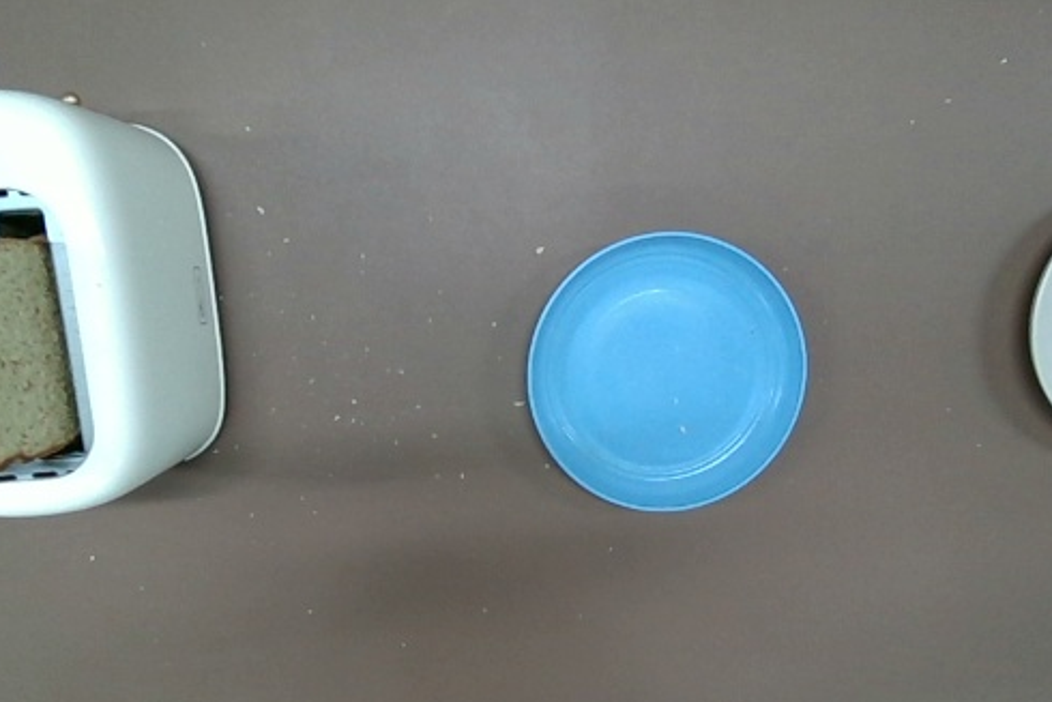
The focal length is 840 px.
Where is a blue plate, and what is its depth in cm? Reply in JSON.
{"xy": [666, 374], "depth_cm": 60.3}
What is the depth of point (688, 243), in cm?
57.4
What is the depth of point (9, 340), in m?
0.402
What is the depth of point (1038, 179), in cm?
59.2
